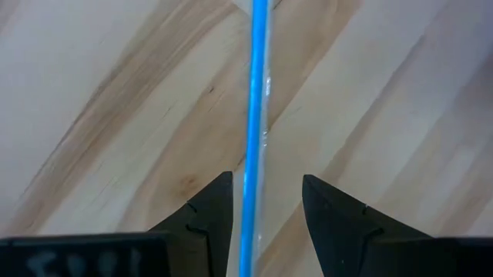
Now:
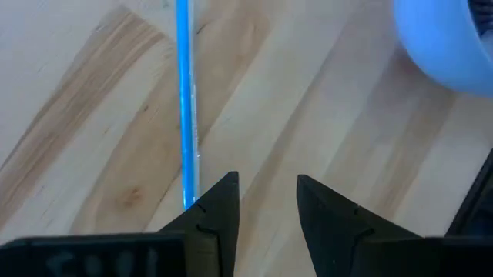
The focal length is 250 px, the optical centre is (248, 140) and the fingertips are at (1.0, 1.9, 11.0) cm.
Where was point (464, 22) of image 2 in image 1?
out of view
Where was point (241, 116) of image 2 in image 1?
[313, 105]
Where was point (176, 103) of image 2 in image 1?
[245, 86]
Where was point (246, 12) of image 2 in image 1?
out of view
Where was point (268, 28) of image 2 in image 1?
[353, 7]
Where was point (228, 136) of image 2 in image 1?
[298, 126]
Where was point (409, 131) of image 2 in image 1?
out of view
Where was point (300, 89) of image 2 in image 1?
[381, 80]
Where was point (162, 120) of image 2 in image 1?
[229, 103]
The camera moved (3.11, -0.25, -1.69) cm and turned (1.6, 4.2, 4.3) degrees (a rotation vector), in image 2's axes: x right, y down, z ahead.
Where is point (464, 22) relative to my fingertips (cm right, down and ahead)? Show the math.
Match in image 1: out of view, so can't triangulate
Estimated depth ≈ 11.7 cm
Right of the camera = (x - centre x) · depth / focal length = (464 - 248) · 11.7 / 250 = 10.1 cm
Down from the camera = (y - centre y) · depth / focal length = (22 - 140) · 11.7 / 250 = -5.5 cm
Offset = (right, down, depth) - fingertips = (10.1, -5.5, 11.7) - (1.0, 1.9, 11.0) = (9.1, -7.4, 0.7) cm
Would the fingertips close on that exact spot? no
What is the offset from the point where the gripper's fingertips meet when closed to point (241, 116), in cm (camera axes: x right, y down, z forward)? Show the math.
Match in image 1: (313, 105)
Lens distortion: small
With the camera's turn undone = (313, 105) rotated by (-1.6, -4.2, -4.3) degrees = (291, 109)
Disparity in x = 291 - 241 = 50 px
Pixels from centre = 291 - 248 = 43 px
Depth = (focal length · move right - pixels from centre · move ahead) / disparity = (250 · 3.11 - 43 · (-1.69)) / 50 = (777.5 - (-72.67)) / 50 = 850.17 / 50 = 17.0 cm
Right of the camera = (x - centre x) · depth / focal length = (241 - 248) · 17.0 / 250 = -0.5 cm
Down from the camera = (y - centre y) · depth / focal length = (116 - 140) · 17.0 / 250 = -1.6 cm
Offset = (right, down, depth) - fingertips = (-0.5, -1.6, 17.0) - (1.0, 1.9, 11.0) = (-1.5, -3.5, 6.0) cm
Would the fingertips close on that exact spot? no
